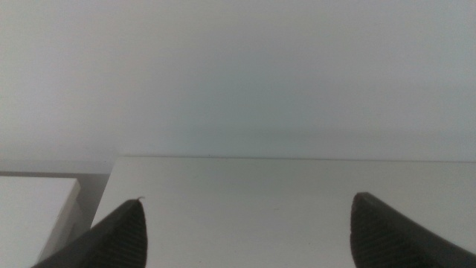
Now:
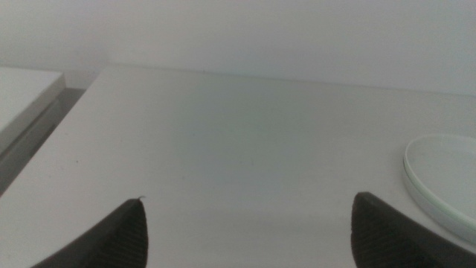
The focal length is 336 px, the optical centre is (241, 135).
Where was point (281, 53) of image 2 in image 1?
[287, 137]
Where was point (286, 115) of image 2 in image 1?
[293, 216]
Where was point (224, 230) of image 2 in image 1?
out of view
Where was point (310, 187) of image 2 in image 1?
out of view
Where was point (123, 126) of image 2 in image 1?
hidden
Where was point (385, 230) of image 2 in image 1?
on the gripper
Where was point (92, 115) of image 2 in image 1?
hidden
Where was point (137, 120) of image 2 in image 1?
[157, 243]
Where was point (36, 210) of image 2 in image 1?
out of view
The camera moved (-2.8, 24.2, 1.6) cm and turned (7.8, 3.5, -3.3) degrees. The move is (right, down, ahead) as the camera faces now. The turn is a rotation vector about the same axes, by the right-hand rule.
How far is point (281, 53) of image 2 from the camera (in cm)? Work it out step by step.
In image 1: (287, 137)
Lens distortion: small
Without the rotation = (287, 137) rotated by (-7.8, -3.5, 3.3) degrees = (265, 185)
Disparity in y = 185 - 53 = 132 px
Pixels from centre = 185 - 135 = 50 px
Depth = (focal length * move down - pixels from centre * move ahead) / disparity = (336 * 24.2 - 50 * 1.6) / 132 = (8131.2 - 80) / 132 = 8051.2 / 132 = 61.0 cm
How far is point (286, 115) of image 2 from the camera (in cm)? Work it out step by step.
In image 1: (293, 216)
Lens distortion: small
Without the rotation = (293, 216) rotated by (-7.8, -3.5, 3.3) degrees = (268, 268)
Disparity in y = 268 - 115 = 153 px
Pixels from centre = 268 - 135 = 133 px
Depth = (focal length * move down - pixels from centre * move ahead) / disparity = (336 * 24.2 - 133 * 1.6) / 153 = (8131.2 - 212.8) / 153 = 7918.4 / 153 = 51.8 cm
